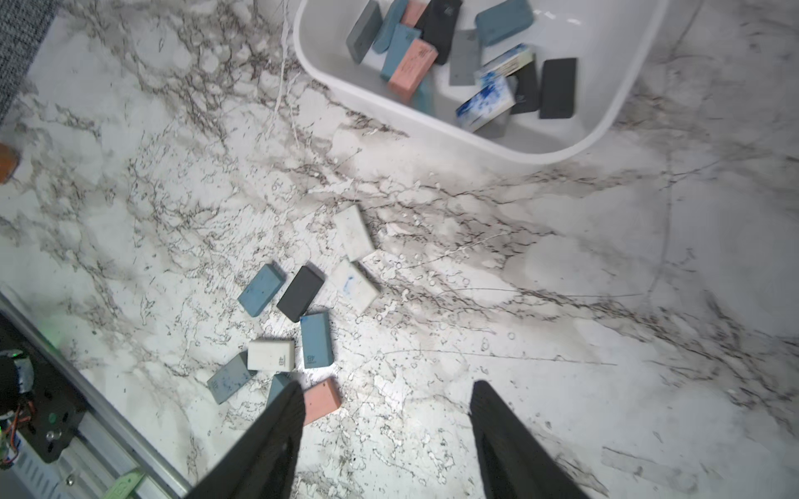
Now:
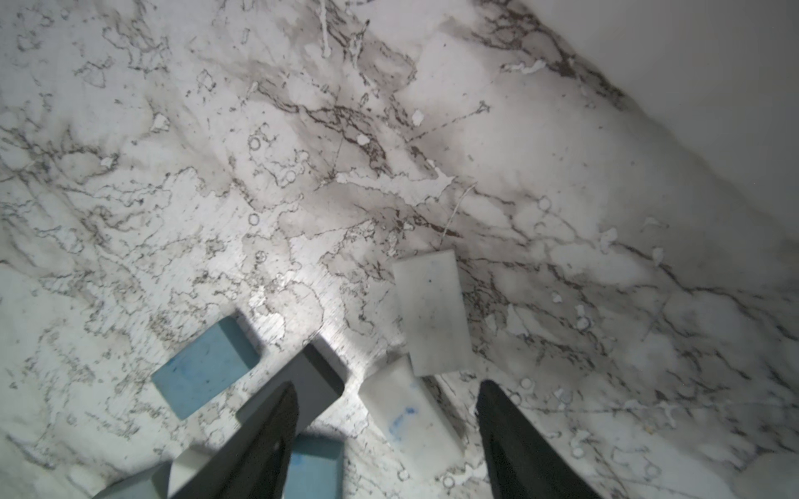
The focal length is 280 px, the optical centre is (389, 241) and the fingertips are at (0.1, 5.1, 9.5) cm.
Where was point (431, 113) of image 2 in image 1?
[340, 157]
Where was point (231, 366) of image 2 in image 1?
[272, 281]
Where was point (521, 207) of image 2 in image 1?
[381, 182]
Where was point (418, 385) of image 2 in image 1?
[351, 265]
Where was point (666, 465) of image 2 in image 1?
[471, 276]
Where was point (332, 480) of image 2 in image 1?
[322, 326]
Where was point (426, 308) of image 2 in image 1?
[348, 230]
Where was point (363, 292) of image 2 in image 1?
[326, 236]
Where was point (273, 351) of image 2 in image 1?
[290, 275]
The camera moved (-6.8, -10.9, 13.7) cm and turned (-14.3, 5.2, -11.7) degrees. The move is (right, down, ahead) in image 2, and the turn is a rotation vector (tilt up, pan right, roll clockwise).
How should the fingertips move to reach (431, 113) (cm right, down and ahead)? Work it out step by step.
Match in image 1: (340, 157)
Lens distortion: small
Without the rotation = (340, 157) rotated by (14.3, -5.2, 11.7) degrees = (334, 58)
Shift in x = 334 − 431 = -97 px
Pixels from centre = 334 − 389 = -55 px
Depth = (focal length × move right − pixels from centre × move ahead) / shift = (280 × (-6.8) − (-55) × 13.7) / (-97) = (-1904 − (-753.5)) / (-97) = -1150.5 / (-97) = 11.9 cm
Right of the camera ≈ 1.8 cm
Down from the camera ≈ -5.1 cm
From the fingertips = (right, down, depth) − fingertips = (1.8, -5.1, 11.9) − (0.1, 5.1, 9.5) = (1.7, -10.2, 2.4) cm
Is that point where the fingertips would close? no
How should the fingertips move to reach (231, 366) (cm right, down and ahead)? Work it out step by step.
Match in image 1: (272, 281)
Lens distortion: small
Without the rotation = (272, 281) rotated by (14.3, -5.2, 11.7) degrees = (241, 183)
Shift in y = 183 − 366 = -183 px
Pixels from centre = 183 − 241 = -58 px
Depth = (focal length × move down − pixels from centre × move ahead) / shift = (280 × (-10.9) − (-58) × 13.7) / (-183) = (-3052 − (-794.6)) / (-183) = -2257.4 / (-183) = 12.3 cm
Right of the camera ≈ -6.9 cm
Down from the camera ≈ 5.1 cm
From the fingertips = (right, down, depth) − fingertips = (-6.9, 5.1, 12.3) − (0.1, 5.1, 9.5) = (-7.0, 0.0, 2.8) cm
Is that point where the fingertips would close? no
